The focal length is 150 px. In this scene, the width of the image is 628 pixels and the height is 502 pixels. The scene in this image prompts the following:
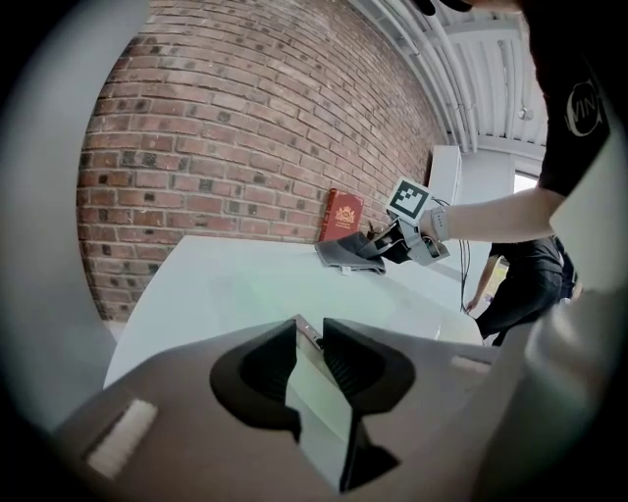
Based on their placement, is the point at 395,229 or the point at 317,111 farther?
the point at 317,111

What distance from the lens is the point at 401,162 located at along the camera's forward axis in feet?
3.088

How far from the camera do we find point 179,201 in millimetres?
361

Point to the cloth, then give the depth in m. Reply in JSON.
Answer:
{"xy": [344, 256], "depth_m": 0.342}

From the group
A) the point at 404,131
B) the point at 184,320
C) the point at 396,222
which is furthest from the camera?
the point at 404,131

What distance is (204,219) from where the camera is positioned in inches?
16.76

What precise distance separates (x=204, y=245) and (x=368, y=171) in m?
0.873

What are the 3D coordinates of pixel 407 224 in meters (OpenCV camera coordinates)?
(0.170, -0.044, 0.233)

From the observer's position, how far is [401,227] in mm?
240

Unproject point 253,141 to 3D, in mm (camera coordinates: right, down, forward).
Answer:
(-199, -370, 424)

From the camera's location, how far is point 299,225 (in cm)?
64.1

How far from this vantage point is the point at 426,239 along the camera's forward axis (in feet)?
0.773

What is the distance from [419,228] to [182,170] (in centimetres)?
63.4

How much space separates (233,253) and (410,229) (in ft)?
1.365

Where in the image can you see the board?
(307,329)

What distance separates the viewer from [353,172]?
0.713 metres

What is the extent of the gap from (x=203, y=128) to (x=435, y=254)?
2.288 ft

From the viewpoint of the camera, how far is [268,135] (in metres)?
0.441

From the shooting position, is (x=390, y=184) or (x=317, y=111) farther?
(x=390, y=184)
